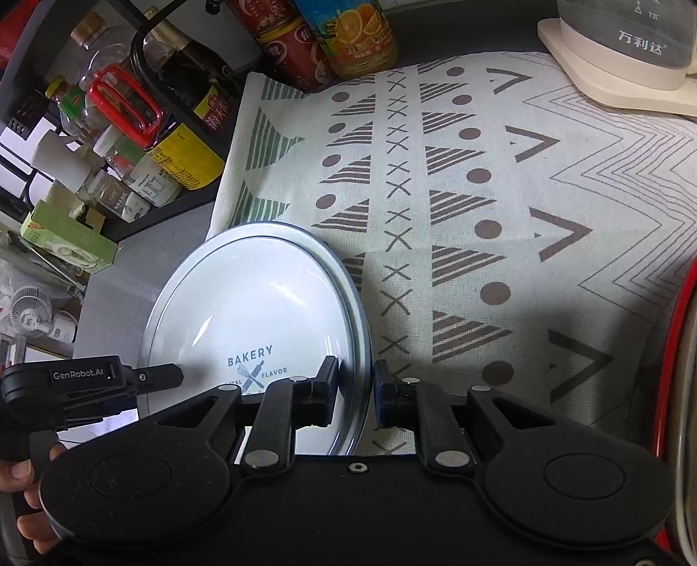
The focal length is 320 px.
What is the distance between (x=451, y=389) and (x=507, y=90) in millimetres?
249

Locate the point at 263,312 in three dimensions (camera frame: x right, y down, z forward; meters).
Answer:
(-0.058, 0.016, 0.192)

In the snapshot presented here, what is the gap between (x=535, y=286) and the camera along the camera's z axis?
169 millimetres

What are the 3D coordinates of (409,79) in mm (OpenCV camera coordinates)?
(51, -206, 271)

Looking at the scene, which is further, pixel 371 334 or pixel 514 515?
pixel 371 334

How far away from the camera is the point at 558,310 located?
159 millimetres

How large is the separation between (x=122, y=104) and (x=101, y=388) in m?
0.24

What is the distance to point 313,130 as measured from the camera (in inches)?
11.68

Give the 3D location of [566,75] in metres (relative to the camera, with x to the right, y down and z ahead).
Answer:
(0.196, -0.199, 0.207)

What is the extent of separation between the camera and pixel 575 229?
0.17m

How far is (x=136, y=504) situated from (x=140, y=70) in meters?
0.27

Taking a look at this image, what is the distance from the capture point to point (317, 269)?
16.1 centimetres

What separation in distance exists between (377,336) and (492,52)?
30.2 centimetres

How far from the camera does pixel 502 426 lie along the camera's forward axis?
0.212ft

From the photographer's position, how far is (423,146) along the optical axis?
0.24 metres

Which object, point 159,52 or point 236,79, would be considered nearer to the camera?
point 159,52

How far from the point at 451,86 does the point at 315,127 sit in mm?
141

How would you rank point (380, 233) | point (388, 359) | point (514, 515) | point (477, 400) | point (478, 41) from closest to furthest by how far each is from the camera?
point (514, 515), point (477, 400), point (388, 359), point (380, 233), point (478, 41)

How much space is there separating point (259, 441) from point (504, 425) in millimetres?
55

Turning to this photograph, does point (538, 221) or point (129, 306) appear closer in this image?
point (538, 221)

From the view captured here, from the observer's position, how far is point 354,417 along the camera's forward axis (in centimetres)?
12.9

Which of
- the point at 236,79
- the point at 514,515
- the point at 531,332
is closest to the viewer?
the point at 514,515

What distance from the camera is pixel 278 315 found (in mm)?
188
